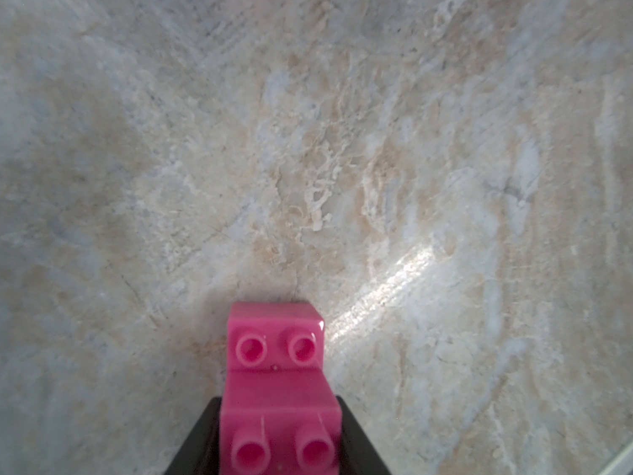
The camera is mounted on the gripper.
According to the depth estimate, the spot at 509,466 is thirteen centimetres from the camera.
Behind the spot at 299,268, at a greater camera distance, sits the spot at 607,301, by three centimetres.
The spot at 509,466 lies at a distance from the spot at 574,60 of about seventeen centimetres.
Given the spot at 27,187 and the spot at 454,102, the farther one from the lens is the spot at 454,102.
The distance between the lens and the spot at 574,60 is fourteen centimetres.
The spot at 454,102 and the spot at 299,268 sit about nine centimetres from each other.
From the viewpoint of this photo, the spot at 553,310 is fourteen centimetres away.
